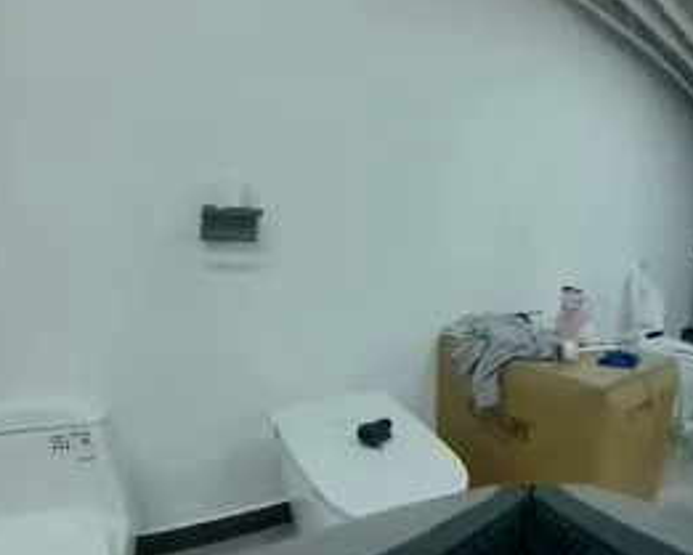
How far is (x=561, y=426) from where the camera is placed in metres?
1.01

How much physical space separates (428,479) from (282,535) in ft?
2.58

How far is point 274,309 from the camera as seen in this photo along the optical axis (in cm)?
136.4

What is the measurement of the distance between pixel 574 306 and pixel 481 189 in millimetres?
648

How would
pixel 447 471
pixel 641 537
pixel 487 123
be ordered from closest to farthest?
pixel 641 537 < pixel 447 471 < pixel 487 123

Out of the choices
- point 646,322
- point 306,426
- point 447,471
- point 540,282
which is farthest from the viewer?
point 646,322

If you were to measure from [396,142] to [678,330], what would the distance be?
3040mm

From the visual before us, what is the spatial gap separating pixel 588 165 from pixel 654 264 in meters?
1.14

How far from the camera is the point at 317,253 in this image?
1.40 meters

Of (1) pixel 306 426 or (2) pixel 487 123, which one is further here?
(2) pixel 487 123

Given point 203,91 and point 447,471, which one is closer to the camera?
point 447,471

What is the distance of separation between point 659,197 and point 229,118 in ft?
9.21

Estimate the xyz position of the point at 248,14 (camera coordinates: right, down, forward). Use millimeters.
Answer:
(-361, -804, 1222)

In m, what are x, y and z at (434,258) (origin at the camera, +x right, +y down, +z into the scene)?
(0.336, -0.075, 1.576)

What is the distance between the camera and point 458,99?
1.54m

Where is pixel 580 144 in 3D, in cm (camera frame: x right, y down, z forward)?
(120.8, -76.4, 186.6)

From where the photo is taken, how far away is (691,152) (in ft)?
8.21

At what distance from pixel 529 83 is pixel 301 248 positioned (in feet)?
4.33

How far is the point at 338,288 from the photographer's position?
143.6 cm

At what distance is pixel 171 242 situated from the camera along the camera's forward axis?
1231mm

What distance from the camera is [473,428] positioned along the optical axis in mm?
1397

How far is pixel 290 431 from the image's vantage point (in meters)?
1.13

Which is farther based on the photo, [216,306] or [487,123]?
[487,123]
